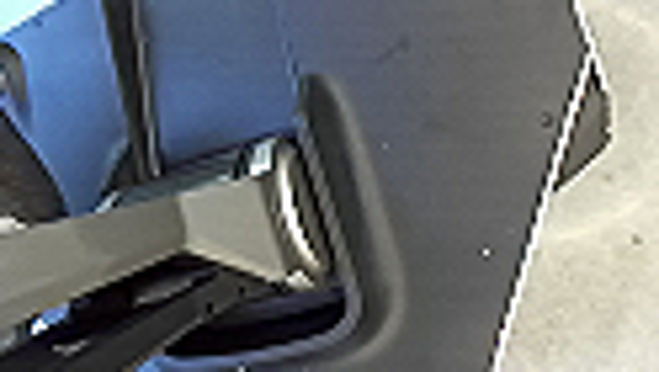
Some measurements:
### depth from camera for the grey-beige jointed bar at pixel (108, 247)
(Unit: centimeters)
21.4

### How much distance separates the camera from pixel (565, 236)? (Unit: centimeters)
62.9

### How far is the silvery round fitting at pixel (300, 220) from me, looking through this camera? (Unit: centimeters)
35.0

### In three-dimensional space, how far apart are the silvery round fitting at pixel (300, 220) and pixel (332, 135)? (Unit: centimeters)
8.1

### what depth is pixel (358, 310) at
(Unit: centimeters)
37.7

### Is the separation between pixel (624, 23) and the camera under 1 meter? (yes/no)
yes

